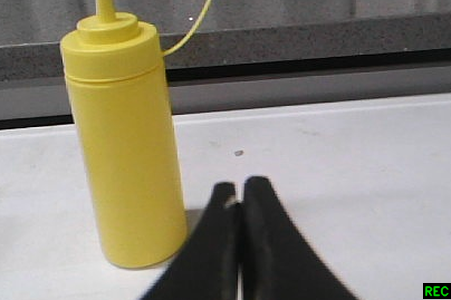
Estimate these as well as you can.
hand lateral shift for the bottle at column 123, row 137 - 8cm to the left
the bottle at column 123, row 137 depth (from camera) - 34cm
